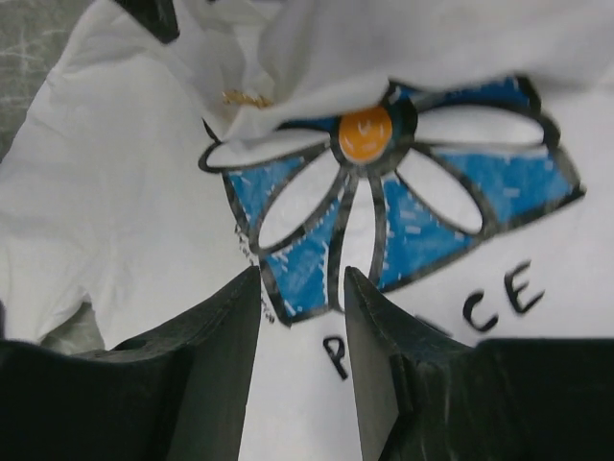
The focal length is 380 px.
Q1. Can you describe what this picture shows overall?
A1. A pale piece of cloth is spread out with a fold across its upper part, and it has a printed flower with white petals, an orange centre and blue areas between the petals. Some dark letters are printed below the flower, partly hidden by the dark gripper jaws at the bottom. A small gold-coloured bit is visible near the fold, and a dark object pokes in at the top left.

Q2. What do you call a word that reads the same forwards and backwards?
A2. It is called a palindrome.

Q3. Is the daisy located at (365, 134) less than 10 centimeters out from the lens?
A3. No.

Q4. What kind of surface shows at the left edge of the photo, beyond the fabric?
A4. A grey, mottled surface shows at the left edge.

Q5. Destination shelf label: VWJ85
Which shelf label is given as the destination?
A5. The destination shelf label is VWJ85.

